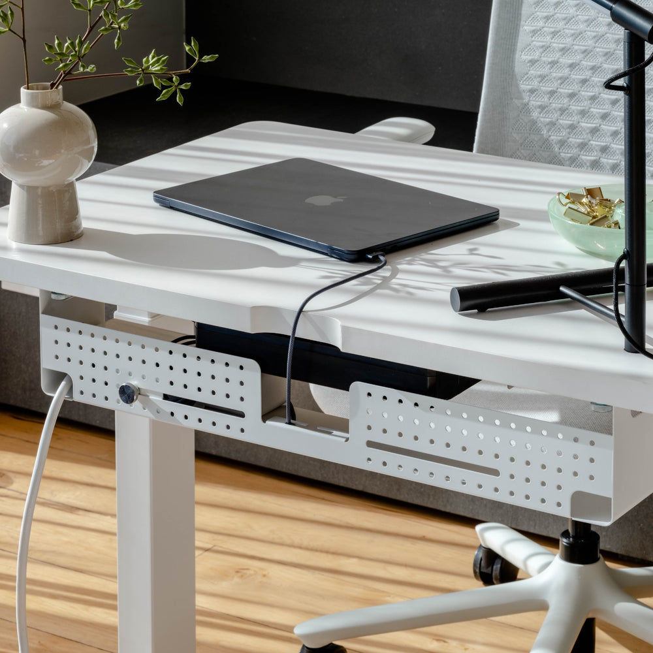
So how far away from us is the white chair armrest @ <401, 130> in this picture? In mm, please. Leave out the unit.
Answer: 2340
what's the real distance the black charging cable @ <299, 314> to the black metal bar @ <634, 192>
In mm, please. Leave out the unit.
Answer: 332
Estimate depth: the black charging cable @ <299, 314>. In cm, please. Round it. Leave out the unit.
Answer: 157
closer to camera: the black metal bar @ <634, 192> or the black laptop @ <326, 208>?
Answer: black metal bar
